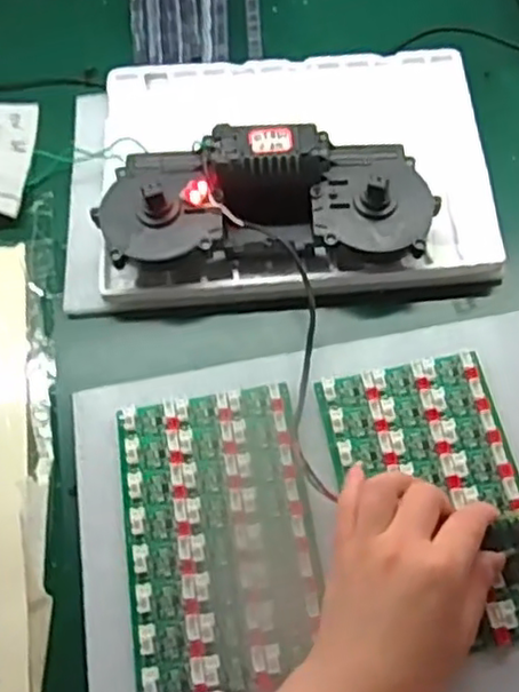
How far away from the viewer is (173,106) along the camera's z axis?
1.890 ft

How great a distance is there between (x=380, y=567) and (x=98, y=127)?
39.8 cm

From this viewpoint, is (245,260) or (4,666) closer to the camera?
(4,666)

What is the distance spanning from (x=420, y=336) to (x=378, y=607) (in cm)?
19.9

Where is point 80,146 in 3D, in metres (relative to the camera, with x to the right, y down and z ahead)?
(-0.134, -0.151, 0.583)

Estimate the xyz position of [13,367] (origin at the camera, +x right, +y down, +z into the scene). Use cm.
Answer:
(-16.3, 1.5, 51.5)

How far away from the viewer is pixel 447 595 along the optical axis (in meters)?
0.355

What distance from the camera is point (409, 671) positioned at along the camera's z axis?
34.6 centimetres

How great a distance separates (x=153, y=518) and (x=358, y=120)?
0.328 metres

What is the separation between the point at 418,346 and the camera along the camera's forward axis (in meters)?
0.489

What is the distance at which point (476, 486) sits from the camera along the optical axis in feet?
1.422

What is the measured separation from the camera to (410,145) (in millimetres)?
549

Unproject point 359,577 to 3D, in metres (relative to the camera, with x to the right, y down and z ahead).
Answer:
(0.051, 0.116, 0.370)

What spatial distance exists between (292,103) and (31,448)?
31.3cm

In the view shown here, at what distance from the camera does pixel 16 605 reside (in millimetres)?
442

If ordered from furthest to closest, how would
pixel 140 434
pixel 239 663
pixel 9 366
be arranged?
pixel 9 366 > pixel 140 434 > pixel 239 663

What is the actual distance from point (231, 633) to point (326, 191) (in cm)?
28.3

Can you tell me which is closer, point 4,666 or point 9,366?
point 4,666

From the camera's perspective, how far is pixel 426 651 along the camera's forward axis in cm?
35.0

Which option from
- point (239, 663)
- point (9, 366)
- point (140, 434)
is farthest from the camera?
point (9, 366)

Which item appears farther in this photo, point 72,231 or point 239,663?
point 72,231

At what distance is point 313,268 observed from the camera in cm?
51.1

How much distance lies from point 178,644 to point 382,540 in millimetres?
131
